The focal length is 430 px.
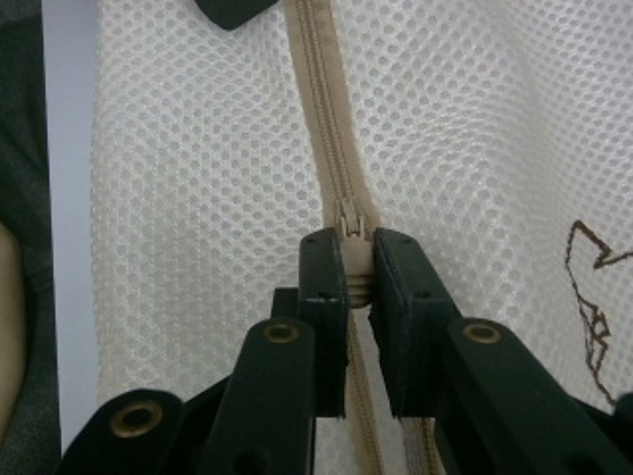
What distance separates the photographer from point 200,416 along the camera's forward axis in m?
0.06

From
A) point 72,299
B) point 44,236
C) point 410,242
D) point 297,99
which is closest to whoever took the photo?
point 410,242

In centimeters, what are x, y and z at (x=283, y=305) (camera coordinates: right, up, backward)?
(-0.6, -1.3, -8.3)

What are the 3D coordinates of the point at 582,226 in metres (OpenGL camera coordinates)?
(0.078, 0.003, -0.126)

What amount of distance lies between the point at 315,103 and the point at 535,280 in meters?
0.07

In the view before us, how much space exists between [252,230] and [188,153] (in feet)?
0.09

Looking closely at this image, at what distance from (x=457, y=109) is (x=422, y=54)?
18mm

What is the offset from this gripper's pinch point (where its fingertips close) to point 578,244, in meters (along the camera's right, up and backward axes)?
(0.067, 0.004, -0.011)

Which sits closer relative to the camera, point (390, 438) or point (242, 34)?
point (390, 438)

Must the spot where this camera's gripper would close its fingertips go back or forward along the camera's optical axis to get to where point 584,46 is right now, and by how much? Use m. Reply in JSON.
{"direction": "forward", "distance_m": 0.032}

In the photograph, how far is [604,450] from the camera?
0.05 m

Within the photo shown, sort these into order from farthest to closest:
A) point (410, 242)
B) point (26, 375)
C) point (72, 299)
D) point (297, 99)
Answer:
1. point (26, 375)
2. point (72, 299)
3. point (297, 99)
4. point (410, 242)

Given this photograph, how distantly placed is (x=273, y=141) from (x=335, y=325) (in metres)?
0.06

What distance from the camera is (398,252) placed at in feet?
0.28

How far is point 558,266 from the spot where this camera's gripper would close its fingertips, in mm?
55

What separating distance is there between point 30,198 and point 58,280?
122 mm

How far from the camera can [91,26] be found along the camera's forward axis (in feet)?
0.54

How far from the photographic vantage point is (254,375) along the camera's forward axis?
59mm

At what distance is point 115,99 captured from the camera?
11.3cm

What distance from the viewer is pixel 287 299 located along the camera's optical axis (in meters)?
0.09

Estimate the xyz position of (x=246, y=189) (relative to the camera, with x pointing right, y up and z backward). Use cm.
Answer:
(-1.7, 1.2, -10.6)

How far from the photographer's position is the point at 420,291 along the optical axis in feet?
0.24

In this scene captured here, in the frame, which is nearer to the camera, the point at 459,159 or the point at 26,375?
the point at 459,159

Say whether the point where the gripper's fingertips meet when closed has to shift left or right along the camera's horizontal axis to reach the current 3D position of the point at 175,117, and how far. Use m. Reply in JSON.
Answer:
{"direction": "left", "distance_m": 0.046}

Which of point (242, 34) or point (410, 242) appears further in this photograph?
point (242, 34)

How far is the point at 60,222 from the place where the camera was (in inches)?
5.78

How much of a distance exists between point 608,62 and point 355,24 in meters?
0.09
